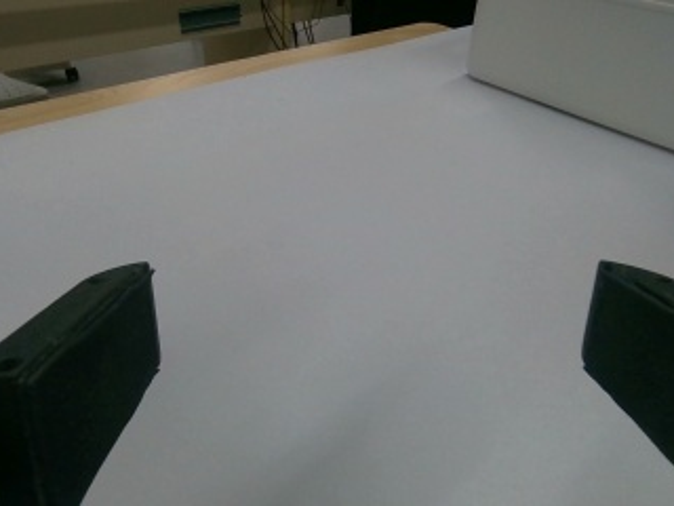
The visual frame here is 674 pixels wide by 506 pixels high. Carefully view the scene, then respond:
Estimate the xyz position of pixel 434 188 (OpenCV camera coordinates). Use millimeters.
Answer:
(63, -42, 298)

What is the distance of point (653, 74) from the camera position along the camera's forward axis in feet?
1.118

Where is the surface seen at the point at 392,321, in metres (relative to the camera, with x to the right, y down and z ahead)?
(0.025, 0.031, 0.208)

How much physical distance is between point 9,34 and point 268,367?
4.500ft

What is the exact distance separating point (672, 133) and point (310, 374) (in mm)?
340

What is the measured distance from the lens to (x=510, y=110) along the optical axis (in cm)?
40.3

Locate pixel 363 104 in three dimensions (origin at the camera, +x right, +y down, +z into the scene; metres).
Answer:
(0.022, -0.128, 0.394)

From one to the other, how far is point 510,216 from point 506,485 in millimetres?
168

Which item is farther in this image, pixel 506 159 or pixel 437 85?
pixel 437 85

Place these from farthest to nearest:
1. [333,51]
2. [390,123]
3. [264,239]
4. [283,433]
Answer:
1. [333,51]
2. [390,123]
3. [264,239]
4. [283,433]

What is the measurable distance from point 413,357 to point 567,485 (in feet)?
0.226

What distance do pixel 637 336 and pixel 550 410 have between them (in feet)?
0.370

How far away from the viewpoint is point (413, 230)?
0.857 ft

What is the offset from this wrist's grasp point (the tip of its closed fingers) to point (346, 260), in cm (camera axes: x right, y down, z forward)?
(-0.2, -0.2, 12.5)

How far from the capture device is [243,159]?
1.015ft

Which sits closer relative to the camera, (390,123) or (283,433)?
(283,433)

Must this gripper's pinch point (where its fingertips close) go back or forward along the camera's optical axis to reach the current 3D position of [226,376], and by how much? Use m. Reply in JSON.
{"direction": "forward", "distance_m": 0.066}

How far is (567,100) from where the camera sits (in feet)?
1.289

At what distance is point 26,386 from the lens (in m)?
0.055

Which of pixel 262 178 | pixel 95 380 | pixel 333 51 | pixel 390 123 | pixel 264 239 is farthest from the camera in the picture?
pixel 333 51

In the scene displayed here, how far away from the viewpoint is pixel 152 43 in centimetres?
135.9

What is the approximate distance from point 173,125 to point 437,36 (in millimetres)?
377

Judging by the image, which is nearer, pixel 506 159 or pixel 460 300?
pixel 460 300

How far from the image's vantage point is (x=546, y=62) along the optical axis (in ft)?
1.283

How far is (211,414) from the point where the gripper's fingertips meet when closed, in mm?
92

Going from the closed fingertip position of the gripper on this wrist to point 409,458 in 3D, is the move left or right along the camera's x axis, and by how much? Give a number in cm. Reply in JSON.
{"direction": "right", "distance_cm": 1.9}

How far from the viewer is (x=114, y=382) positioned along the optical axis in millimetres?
74
